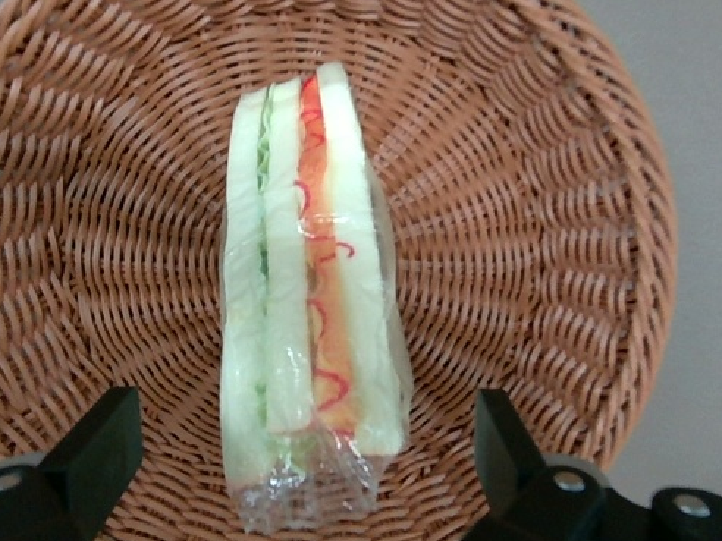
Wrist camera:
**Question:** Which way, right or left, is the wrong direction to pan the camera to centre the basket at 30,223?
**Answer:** right

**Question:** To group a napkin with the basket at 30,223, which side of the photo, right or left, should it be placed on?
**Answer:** left

